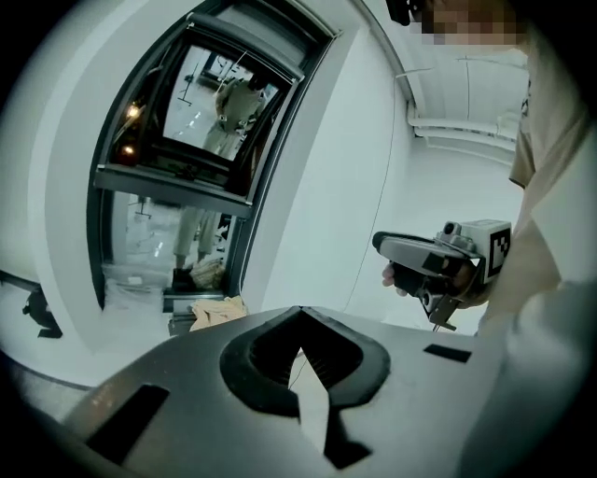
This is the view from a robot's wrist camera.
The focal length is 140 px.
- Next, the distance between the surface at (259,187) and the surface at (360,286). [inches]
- around 47 inches
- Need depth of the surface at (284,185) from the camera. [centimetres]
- around 59 centimetres
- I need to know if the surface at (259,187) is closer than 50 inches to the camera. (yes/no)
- yes
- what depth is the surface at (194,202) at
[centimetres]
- around 53 centimetres
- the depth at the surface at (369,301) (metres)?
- around 1.30 metres
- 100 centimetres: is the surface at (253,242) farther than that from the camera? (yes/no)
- no
